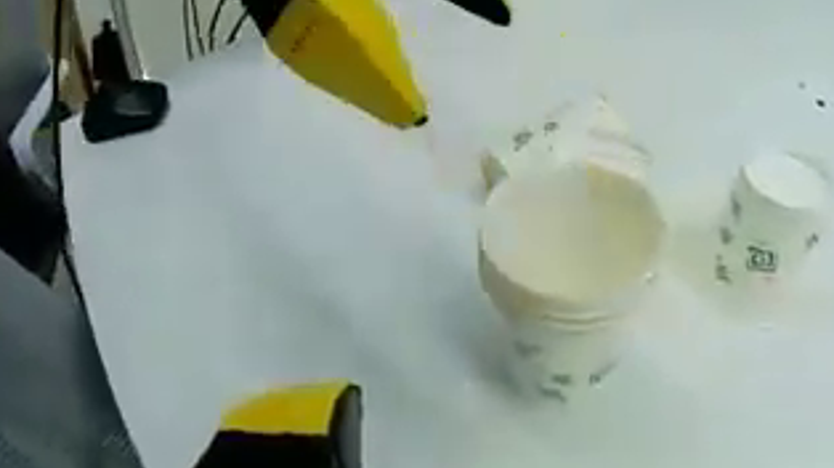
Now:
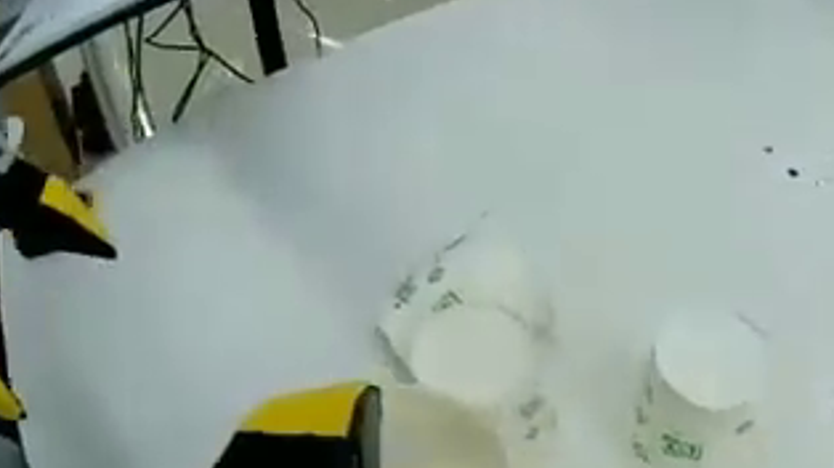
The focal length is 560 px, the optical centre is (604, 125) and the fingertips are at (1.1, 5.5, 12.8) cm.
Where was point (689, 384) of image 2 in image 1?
[774, 190]
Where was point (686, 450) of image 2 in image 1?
[766, 260]
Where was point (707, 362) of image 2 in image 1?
[786, 182]
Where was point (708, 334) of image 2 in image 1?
[783, 163]
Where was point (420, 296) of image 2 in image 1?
[537, 140]
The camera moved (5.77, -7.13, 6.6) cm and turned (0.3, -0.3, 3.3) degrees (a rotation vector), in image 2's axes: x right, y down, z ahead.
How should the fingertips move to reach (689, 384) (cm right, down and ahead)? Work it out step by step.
Match in image 1: (774, 190)
Lens distortion: too large to triangulate
Depth ≈ 20.9 cm
Right of the camera ≈ 3.5 cm
Down from the camera ≈ 10.5 cm
From the fingertips = (right, down, depth) - fingertips = (3.5, 10.5, 20.9) - (1.1, 5.5, 12.8) = (2.4, 5.0, 8.1) cm
Between the fingers? no
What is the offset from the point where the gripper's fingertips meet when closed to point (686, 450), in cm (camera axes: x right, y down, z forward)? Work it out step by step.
Match in image 1: (766, 260)
Lens distortion: too large to triangulate
Depth ≈ 21.7 cm
Right of the camera ≈ 3.7 cm
Down from the camera ≈ 14.5 cm
From the fingertips = (right, down, depth) - fingertips = (3.7, 14.5, 21.7) - (1.1, 5.5, 12.8) = (2.6, 9.0, 8.9) cm
Between the fingers? no
